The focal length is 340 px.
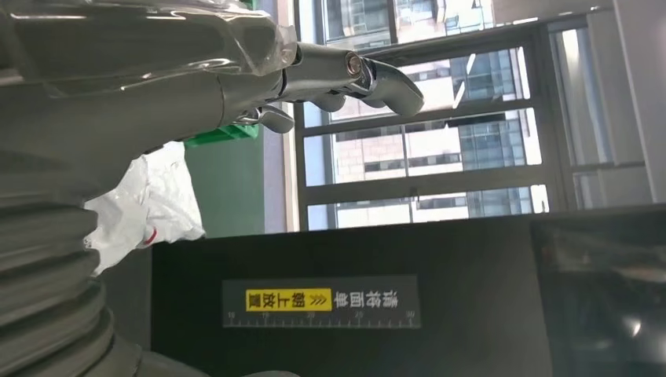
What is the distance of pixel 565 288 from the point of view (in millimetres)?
293

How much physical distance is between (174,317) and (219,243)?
9.4cm

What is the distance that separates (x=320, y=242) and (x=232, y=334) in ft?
0.435

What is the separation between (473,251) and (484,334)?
73 mm

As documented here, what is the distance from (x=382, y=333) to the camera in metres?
0.318

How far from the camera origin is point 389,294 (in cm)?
32.3

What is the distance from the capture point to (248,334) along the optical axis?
1.131ft

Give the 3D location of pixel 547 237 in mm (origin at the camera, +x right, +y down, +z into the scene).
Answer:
(191, 41, 302)

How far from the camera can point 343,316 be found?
1.077ft

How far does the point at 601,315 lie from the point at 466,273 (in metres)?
0.112

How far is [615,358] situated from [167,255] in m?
0.444

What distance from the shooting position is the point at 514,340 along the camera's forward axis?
0.968 feet

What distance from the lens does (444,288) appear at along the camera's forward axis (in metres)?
0.314

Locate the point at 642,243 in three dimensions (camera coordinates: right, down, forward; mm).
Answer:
(262, 45, 286)

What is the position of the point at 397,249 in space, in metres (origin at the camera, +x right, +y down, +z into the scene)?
(0.061, 0.056, 0.329)

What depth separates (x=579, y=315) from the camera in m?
0.288

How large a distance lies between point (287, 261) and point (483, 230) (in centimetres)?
19.4

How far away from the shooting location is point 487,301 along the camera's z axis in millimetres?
304
